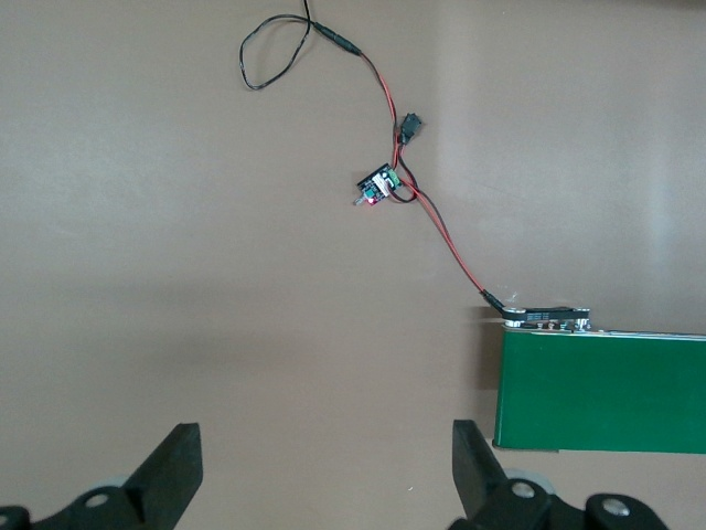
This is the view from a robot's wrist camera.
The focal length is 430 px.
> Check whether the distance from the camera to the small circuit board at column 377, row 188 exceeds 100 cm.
no
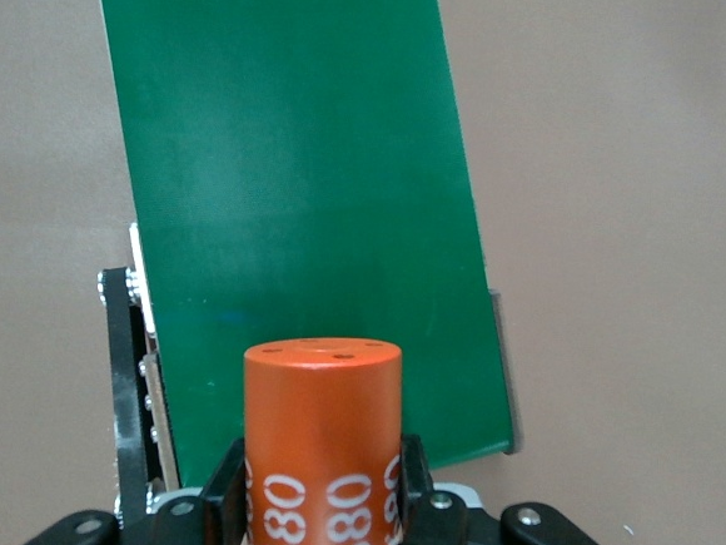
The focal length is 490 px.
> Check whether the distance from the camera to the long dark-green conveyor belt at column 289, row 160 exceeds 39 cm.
no
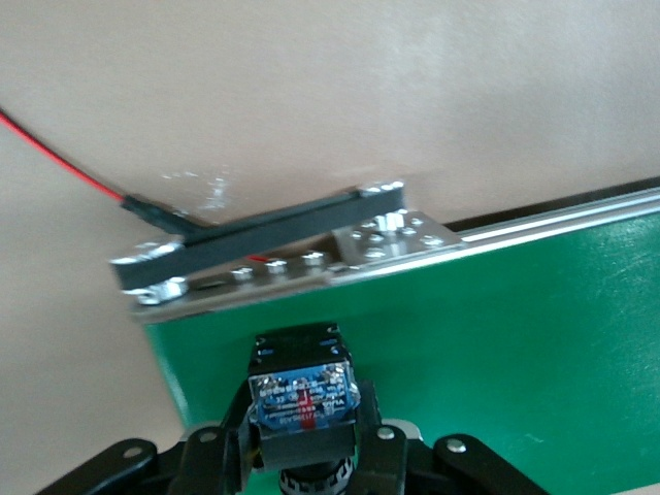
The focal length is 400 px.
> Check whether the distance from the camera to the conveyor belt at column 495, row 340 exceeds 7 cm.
yes
